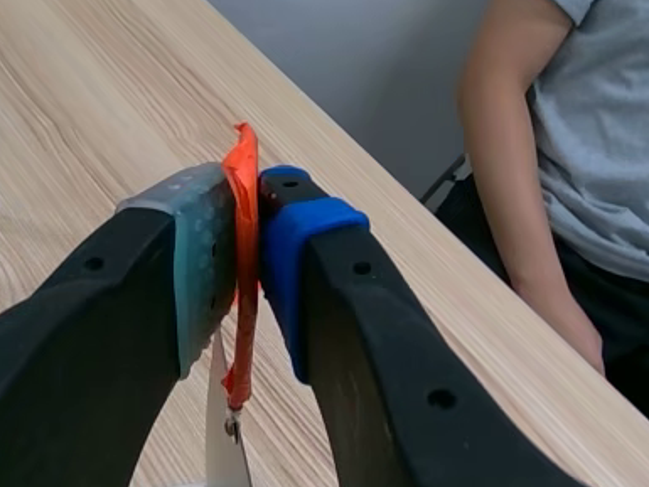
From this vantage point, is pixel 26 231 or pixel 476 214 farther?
pixel 476 214

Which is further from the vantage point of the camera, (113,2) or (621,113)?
(621,113)

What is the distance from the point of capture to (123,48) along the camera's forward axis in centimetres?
60.0

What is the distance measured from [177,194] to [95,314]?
0.104ft

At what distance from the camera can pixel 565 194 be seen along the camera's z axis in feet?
2.54

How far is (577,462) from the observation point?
46.5 centimetres

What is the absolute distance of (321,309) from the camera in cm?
9.6

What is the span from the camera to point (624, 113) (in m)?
0.74

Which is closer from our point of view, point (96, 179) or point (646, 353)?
point (96, 179)

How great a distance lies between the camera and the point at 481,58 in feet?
2.55

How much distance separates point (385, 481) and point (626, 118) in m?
0.77

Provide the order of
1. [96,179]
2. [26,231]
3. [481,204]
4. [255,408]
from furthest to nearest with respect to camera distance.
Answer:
[481,204] → [96,179] → [26,231] → [255,408]

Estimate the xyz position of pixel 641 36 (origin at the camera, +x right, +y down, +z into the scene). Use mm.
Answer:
(347, -226, 704)

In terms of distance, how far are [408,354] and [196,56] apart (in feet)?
1.94

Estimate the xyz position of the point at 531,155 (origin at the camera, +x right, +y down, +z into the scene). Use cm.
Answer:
(24.3, -10.3, 77.2)

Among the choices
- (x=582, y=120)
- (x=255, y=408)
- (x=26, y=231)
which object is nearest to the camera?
(x=255, y=408)

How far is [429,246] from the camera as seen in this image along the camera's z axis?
21.47 inches

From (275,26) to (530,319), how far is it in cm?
63.2

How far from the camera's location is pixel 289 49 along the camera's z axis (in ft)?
3.29

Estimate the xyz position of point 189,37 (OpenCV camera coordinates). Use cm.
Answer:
(-13.2, -20.1, 62.8)

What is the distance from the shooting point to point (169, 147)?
544 millimetres

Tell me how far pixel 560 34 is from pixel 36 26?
569 millimetres

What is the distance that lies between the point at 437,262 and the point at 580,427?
0.514 ft
